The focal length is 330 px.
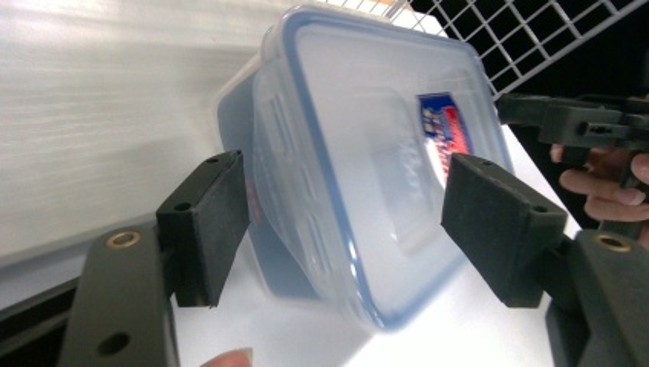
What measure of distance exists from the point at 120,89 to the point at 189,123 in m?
0.04

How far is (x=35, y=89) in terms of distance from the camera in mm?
139

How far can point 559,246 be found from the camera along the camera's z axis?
0.08 metres

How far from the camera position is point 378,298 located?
0.12 metres

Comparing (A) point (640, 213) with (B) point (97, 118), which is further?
(A) point (640, 213)

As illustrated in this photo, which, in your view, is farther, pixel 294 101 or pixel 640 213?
pixel 640 213

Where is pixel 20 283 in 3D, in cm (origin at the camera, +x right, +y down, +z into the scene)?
(-10.1, 3.4, 11.0)

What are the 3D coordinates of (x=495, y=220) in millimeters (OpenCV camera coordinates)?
(45, 10, 86)

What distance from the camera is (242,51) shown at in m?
0.23

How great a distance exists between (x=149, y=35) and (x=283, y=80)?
124 mm

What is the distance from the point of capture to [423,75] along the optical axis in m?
0.18

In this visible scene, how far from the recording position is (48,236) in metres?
0.12

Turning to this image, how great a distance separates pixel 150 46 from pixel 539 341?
0.39 meters

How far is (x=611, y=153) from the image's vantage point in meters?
0.26

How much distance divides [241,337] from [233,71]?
16.1 cm

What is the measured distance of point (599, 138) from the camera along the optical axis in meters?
0.22

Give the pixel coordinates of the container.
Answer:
(360, 138)

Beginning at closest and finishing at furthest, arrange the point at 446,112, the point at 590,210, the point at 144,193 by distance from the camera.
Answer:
the point at 144,193, the point at 446,112, the point at 590,210
